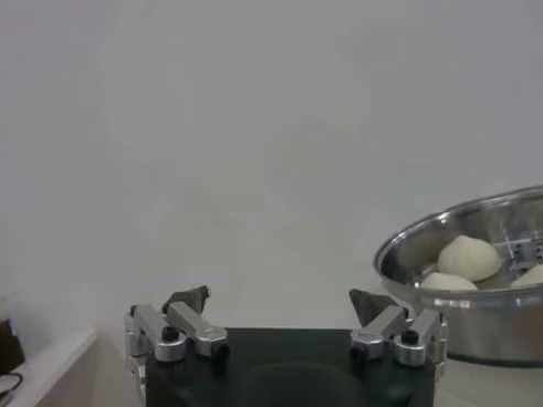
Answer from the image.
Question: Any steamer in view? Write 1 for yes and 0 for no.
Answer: 1

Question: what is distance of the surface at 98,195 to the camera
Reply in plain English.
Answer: The distance from the camera to the surface at 98,195 is 26.5 inches.

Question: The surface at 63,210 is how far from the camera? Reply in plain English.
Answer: The camera sees the surface at 63,210 at a depth of 26.5 inches.

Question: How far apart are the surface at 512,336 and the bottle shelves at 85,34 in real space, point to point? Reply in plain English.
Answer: I can't spot any bottle shelves.

